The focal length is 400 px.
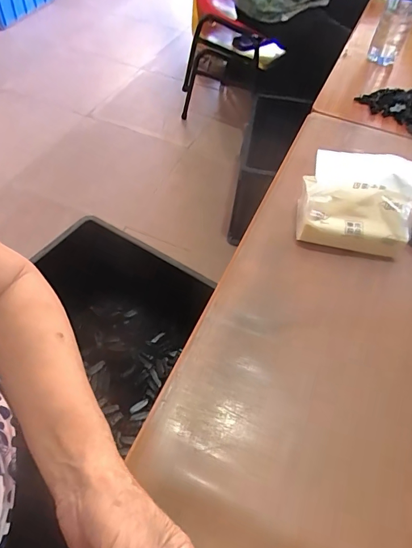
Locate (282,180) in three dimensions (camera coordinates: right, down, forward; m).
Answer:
(0.124, -0.151, 0.657)

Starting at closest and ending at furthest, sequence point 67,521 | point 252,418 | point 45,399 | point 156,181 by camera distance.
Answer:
point 67,521
point 45,399
point 252,418
point 156,181

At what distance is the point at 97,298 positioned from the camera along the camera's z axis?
1.148 meters

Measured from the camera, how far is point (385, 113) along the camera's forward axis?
792 mm

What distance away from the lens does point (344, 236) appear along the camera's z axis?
53.3cm

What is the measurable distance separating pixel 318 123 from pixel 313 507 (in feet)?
2.136

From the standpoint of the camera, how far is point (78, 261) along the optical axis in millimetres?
1139

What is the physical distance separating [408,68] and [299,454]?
38.42 inches

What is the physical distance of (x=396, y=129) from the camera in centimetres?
76.7

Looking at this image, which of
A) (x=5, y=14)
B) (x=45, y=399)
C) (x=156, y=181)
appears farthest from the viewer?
(x=5, y=14)

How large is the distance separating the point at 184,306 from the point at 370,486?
0.731 metres

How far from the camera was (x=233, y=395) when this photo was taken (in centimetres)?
41.2

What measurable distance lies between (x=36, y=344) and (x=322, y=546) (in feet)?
0.969

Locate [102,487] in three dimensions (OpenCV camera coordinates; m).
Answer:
(-0.067, 0.137, 0.249)

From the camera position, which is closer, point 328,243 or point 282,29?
point 328,243

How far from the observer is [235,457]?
374 millimetres

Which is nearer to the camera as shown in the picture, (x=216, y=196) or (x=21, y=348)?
(x=21, y=348)

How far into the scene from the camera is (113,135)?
177.7 cm

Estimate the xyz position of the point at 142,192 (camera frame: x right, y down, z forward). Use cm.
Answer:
(-27.6, -34.9, 172.8)

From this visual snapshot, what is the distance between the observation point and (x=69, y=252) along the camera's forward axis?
1138mm

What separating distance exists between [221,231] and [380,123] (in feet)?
2.395

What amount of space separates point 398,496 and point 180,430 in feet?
0.688

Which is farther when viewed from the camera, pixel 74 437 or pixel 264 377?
pixel 264 377
